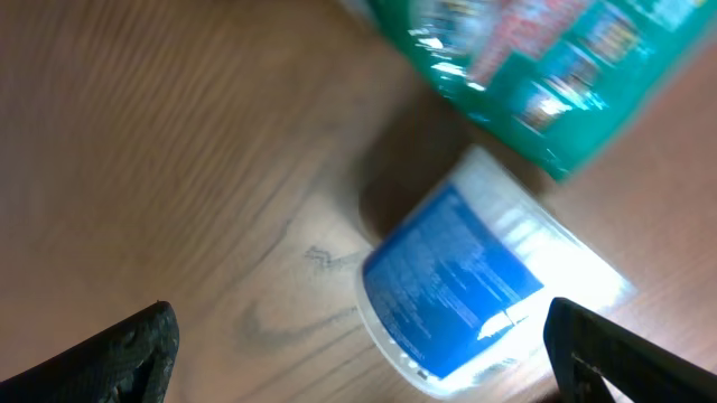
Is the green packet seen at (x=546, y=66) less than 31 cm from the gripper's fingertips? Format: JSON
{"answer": true}
